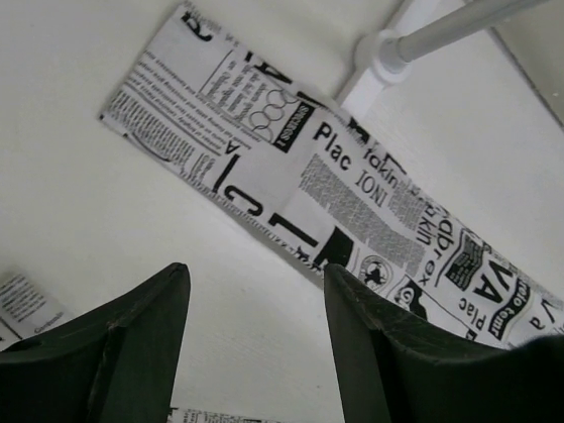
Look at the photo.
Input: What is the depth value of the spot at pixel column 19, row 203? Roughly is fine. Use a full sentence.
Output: The camera is separated from the spot at pixel column 19, row 203 by 292 mm.
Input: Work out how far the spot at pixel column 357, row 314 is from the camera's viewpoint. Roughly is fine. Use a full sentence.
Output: The spot at pixel column 357, row 314 is at a depth of 93 mm.
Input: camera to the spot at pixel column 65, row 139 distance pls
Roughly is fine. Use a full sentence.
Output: Looking through the camera, the spot at pixel column 65, row 139 is about 307 mm away.
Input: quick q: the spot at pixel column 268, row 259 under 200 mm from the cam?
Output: No.
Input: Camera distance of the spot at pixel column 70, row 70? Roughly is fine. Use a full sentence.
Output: The distance between the lens and the spot at pixel column 70, row 70 is 309 mm.
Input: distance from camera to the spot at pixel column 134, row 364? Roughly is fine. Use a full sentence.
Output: The camera sees the spot at pixel column 134, row 364 at a depth of 87 mm.
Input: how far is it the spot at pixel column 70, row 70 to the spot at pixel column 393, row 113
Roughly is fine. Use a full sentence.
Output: Measured in 3D, the distance from the spot at pixel column 70, row 70 to the spot at pixel column 393, row 113 is 321 mm.
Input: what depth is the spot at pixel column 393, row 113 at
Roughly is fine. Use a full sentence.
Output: Along the camera's viewing axis, the spot at pixel column 393, row 113 is 444 mm out.
